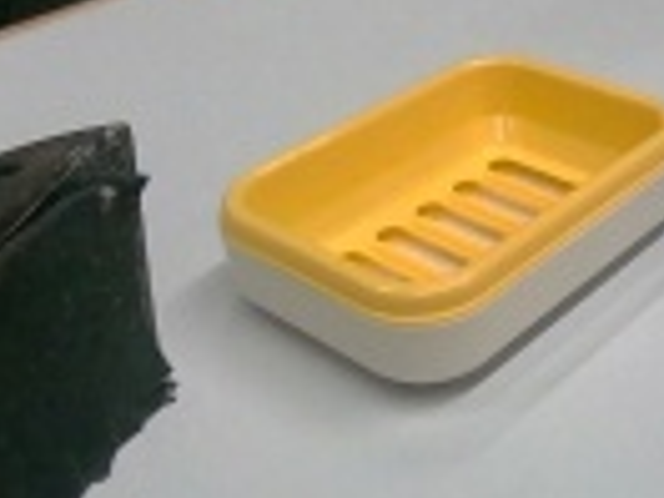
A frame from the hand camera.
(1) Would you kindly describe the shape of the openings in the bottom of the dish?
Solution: They are narrow, elongated slots with rounded ends.
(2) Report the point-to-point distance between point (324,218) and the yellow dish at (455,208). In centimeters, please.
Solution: About 4.2cm.
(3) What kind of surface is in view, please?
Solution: A plain, smooth, light grey surface.
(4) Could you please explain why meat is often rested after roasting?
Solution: Resting helps the meat keep more of its juices when it is carved.
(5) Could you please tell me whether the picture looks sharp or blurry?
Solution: Rather blurry and low-resolution.
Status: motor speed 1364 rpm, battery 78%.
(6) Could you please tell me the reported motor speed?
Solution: 1364 rpm.
